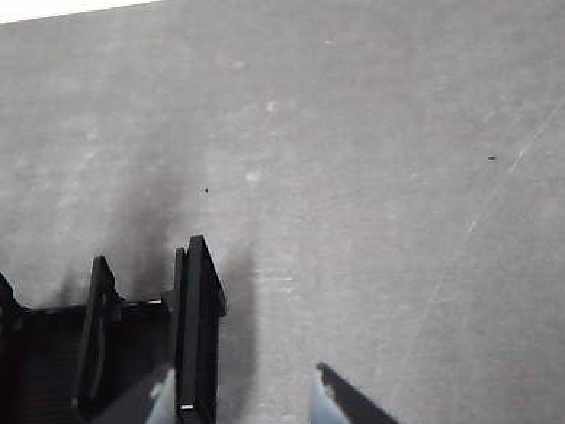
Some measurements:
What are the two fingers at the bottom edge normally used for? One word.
Gripping
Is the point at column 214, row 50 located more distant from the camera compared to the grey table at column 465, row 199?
yes
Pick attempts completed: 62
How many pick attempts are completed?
62 pick attempts are completed.
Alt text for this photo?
A black slotted rack stands on a scuffed grey surface, with gripper fingertips at the bottom edge.
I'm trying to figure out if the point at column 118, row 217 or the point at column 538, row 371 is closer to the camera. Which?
the point at column 538, row 371
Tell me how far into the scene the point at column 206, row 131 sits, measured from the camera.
approx. 23.0 in
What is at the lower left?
It is a black rack-like object with upright dividers.
